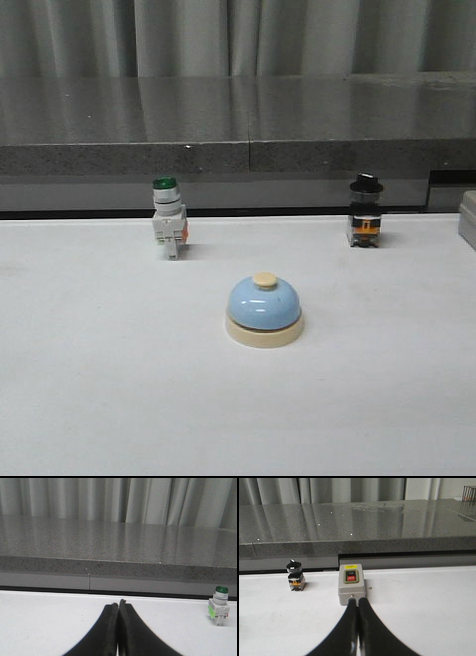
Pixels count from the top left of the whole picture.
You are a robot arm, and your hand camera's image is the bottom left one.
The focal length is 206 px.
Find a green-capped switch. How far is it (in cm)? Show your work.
Location: (219, 611)
Opposite edges: (219, 586), (219, 625)
Size in pixels = 625 − 586 = 39 px
Actual size ≈ 8.5 cm
Depth = focal length × actual size ÷ size in pixels = 206 × 8.5 ÷ 39 = 44.9 cm
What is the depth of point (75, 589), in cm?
55.1
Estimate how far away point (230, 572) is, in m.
0.515
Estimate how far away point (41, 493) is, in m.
1.069
